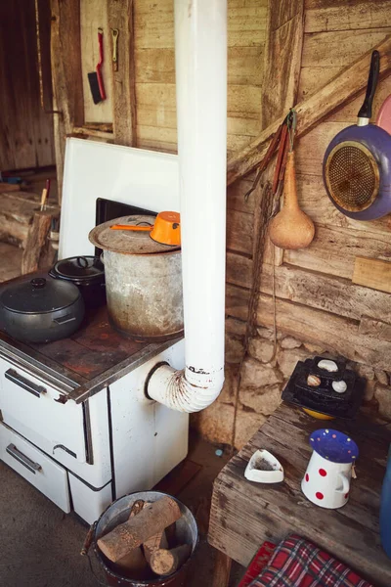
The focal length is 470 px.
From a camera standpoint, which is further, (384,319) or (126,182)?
(126,182)

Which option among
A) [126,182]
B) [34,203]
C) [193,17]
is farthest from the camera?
[34,203]

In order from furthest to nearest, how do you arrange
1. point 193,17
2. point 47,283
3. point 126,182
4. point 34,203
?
1. point 34,203
2. point 126,182
3. point 47,283
4. point 193,17

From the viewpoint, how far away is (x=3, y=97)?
5.29 meters

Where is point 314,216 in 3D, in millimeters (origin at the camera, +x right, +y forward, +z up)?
(532, 2105, 343)

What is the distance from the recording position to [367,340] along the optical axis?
210cm

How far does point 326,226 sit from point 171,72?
1.18 metres

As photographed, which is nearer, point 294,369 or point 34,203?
point 294,369

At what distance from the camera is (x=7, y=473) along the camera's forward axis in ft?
8.95

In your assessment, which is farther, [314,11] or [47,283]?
[47,283]

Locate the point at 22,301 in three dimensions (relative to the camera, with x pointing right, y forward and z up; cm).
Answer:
(-79, 215, -4)

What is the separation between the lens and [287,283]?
2.29m

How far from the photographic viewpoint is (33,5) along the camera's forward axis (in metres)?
5.30

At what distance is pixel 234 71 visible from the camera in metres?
2.24

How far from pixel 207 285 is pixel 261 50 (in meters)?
1.12

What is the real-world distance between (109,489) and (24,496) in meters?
0.64

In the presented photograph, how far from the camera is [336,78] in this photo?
1.81m

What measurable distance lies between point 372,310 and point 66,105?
2.22 meters

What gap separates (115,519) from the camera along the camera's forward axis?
6.94 ft

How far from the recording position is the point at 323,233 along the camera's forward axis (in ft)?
6.91

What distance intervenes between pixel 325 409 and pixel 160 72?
189 cm

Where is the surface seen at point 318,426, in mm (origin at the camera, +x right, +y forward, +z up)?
(530, 2031, -572)

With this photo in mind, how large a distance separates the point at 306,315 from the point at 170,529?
45.9 inches
